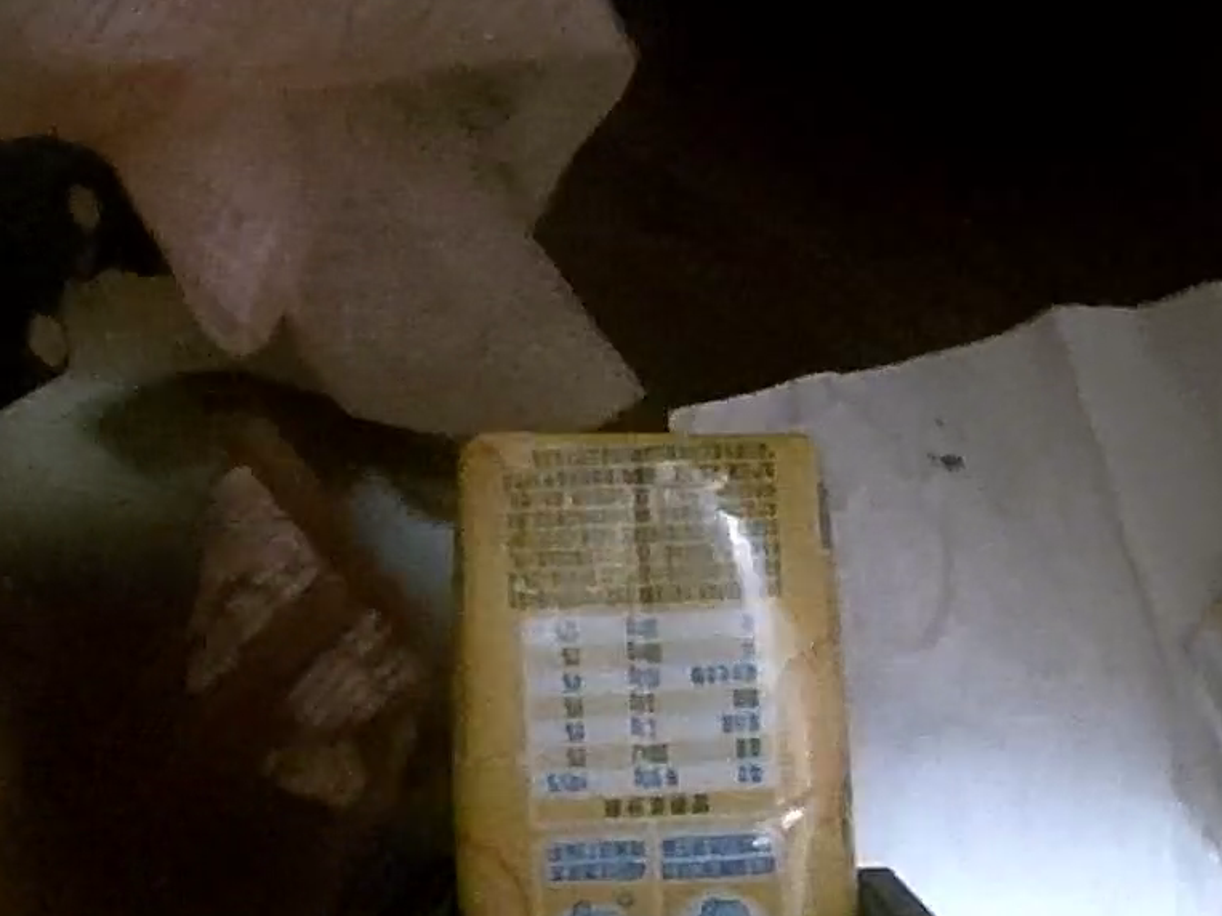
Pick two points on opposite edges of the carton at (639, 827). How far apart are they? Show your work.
Actual size ≈ 4.0 cm
Endpoints: (457, 835), (847, 819)
Size in the image = √((847 − 457)² + (835 − 819)²) = 390 px
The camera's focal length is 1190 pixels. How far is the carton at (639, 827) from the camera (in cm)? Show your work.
Depth = focal length × actual size / size in the image = 1190 × 4.0 / 390 = 12.2 cm
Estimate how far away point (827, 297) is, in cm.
22.8
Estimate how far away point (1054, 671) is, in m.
0.219
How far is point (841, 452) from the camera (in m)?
0.219
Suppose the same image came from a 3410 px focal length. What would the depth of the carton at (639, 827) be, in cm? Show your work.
Depth = focal length × actual size / size in the image = 3410 × 4.0 / 390 = 35.0 cm
